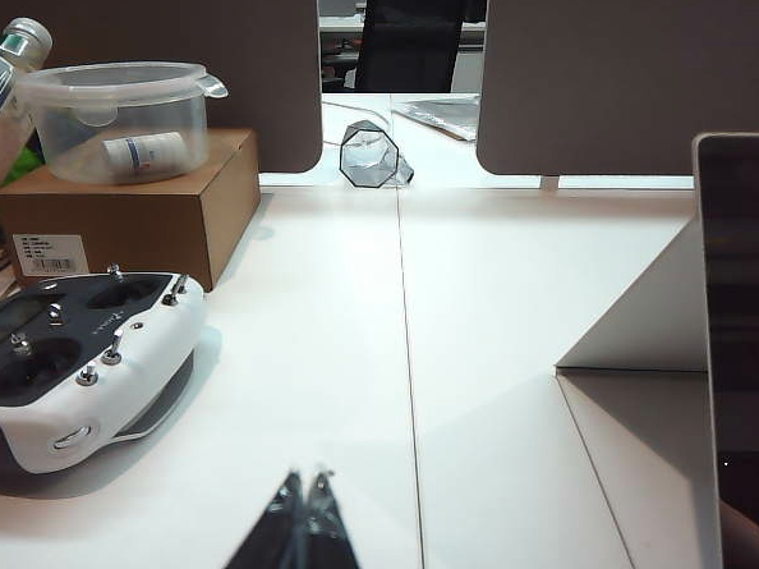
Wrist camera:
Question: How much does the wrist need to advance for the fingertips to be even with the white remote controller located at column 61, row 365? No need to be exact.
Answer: 19 cm

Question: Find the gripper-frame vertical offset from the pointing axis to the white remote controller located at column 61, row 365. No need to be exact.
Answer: down: 13 cm

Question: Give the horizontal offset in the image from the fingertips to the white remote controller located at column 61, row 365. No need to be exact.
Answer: left: 16 cm

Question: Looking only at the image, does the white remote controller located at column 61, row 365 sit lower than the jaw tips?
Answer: no

